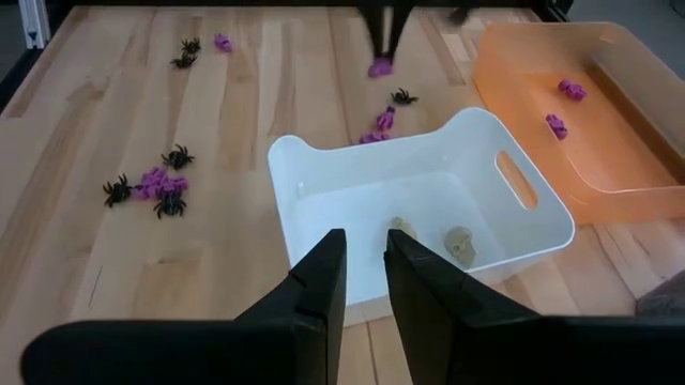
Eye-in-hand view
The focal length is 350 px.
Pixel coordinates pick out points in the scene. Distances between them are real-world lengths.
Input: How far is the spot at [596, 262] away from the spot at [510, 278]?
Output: roughly 8.7 centimeters
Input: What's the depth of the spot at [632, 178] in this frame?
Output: roughly 37.0 centimeters
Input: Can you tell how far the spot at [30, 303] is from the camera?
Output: roughly 25.9 centimeters
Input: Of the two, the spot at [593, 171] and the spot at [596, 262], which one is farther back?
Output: the spot at [593, 171]
